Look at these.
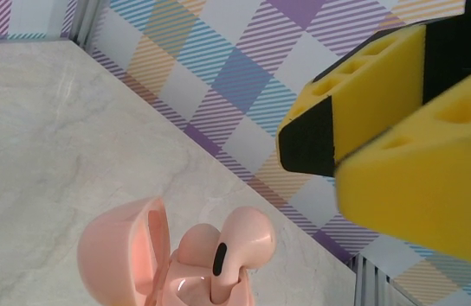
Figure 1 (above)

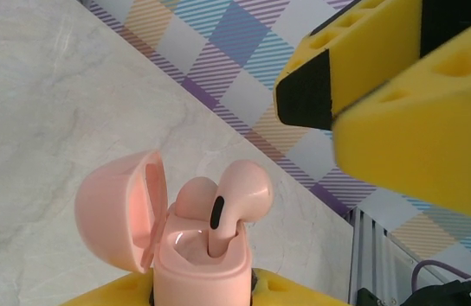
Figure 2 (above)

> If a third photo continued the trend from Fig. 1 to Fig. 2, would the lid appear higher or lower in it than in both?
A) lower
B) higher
B
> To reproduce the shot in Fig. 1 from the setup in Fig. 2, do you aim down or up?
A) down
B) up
B
